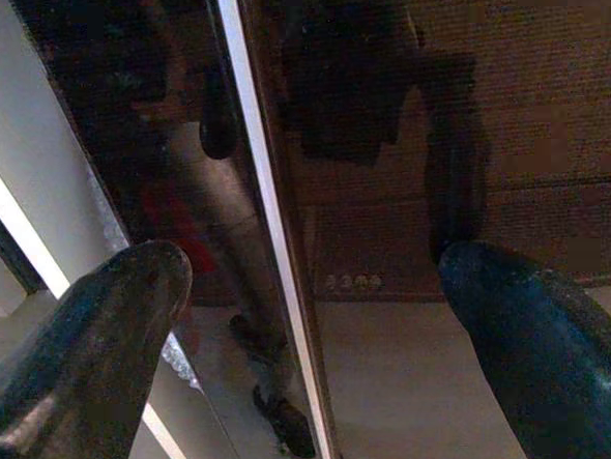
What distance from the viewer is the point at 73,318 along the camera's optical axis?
66 mm

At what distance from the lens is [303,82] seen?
8.4cm

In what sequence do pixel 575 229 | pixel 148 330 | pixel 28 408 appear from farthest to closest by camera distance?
1. pixel 575 229
2. pixel 148 330
3. pixel 28 408

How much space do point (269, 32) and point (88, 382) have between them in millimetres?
66

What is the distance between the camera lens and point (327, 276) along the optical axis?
0.12 metres

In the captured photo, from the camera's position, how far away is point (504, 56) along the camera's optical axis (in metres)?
0.08

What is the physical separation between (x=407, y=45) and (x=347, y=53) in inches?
0.46

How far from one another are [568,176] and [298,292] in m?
0.07

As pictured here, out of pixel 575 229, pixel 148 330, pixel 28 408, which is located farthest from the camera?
pixel 575 229

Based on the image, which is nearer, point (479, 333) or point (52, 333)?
point (52, 333)

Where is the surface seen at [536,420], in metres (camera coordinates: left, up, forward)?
(-0.037, -0.030, 0.068)

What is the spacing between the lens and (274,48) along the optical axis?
0.257 ft

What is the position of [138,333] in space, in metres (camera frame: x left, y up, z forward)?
(0.029, -0.018, 0.073)

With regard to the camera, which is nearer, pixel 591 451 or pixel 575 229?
pixel 591 451

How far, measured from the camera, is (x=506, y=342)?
76 millimetres

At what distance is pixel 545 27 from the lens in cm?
7.2

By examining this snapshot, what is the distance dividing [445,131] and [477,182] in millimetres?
16

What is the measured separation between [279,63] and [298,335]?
0.263 feet

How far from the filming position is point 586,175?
0.10 meters

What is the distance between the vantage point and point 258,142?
9.0 cm

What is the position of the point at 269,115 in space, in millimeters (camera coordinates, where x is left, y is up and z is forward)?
(7, 23, 83)

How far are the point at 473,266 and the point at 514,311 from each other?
0.053 ft
